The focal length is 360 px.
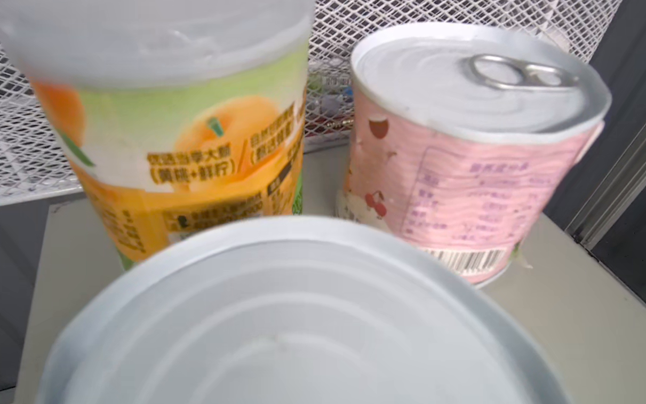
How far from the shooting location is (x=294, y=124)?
103 mm

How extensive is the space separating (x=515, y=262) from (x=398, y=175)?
7.3 cm

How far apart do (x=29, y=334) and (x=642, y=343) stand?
0.207 metres

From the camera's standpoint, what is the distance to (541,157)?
10.1 cm

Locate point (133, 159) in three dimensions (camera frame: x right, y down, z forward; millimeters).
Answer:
(-43, -9, 79)

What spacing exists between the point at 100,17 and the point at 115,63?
0.010 meters

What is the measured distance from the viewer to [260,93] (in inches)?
3.20

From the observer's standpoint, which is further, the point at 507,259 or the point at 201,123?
the point at 507,259

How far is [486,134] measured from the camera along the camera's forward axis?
0.094m

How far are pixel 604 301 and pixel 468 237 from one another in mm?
65

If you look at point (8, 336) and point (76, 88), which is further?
point (8, 336)

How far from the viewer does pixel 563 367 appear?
12.0 centimetres

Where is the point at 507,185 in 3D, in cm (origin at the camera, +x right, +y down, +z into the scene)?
(5.2, -0.4, 10.7)

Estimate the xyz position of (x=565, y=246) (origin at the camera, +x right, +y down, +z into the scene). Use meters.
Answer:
(0.099, 0.018, 0.157)

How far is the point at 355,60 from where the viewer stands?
121 millimetres

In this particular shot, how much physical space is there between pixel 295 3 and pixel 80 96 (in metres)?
0.052

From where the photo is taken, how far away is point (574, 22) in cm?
21.4

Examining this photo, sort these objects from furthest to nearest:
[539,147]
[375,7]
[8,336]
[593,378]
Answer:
[8,336]
[375,7]
[593,378]
[539,147]

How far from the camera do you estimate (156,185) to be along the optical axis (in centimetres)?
8.3

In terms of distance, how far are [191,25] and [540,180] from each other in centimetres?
9.8

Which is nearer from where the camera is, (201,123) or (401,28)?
(201,123)

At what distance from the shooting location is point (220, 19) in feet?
0.241

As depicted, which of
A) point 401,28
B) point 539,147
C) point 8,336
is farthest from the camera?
point 8,336
